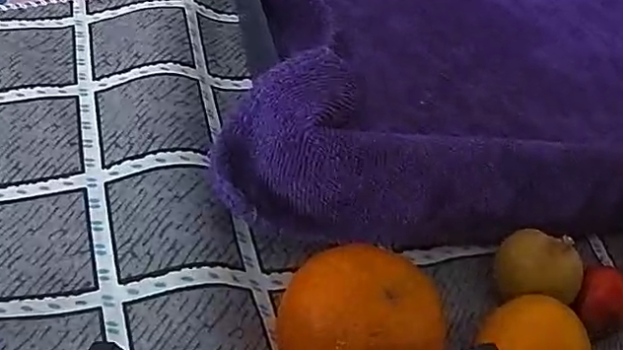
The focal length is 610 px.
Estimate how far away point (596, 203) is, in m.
0.186
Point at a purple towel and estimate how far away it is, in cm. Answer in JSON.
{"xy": [495, 62], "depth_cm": 24.8}
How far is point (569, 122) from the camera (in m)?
0.235
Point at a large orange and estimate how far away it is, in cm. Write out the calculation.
Pixel: (358, 329)
Edges: (276, 326), (445, 326)
Span in pixels = 445 - 276 = 169 px
True span ~ 4.0 cm
Depth = focal length * true span / span in pixels = 610 * 4.0 / 169 = 14.4 cm
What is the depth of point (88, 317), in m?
0.143
